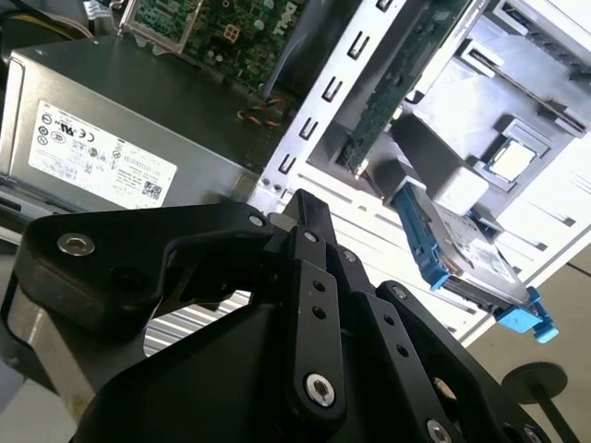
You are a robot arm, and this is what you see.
Does point <379, 130> sit beyond the 20 in mark from the camera?
Answer: No.
How far is point <491, 293> from me, looking through this camera in inches?
Answer: 10.4 in.
Where along the depth axis is point <90, 162>, counting from the camera in inches?
Answer: 8.3 in.
Work out how far point <95, 237> is from point <536, 328>. Use inches.
Answer: 12.6 in.
